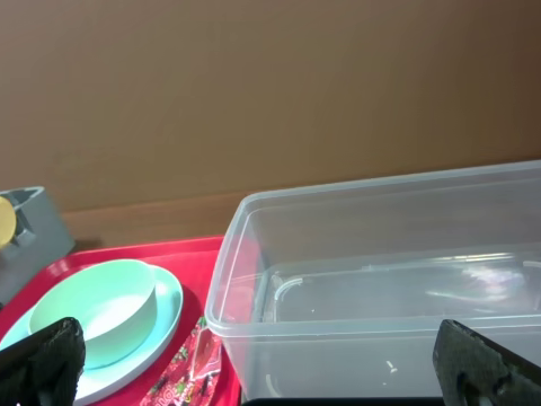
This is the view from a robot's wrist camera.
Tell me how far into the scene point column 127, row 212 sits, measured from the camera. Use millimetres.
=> 633 mm
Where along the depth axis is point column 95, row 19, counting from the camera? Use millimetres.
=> 521 mm
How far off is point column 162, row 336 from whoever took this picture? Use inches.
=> 12.8 in
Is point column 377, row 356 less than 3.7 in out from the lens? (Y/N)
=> N
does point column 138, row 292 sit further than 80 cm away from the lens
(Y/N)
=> N
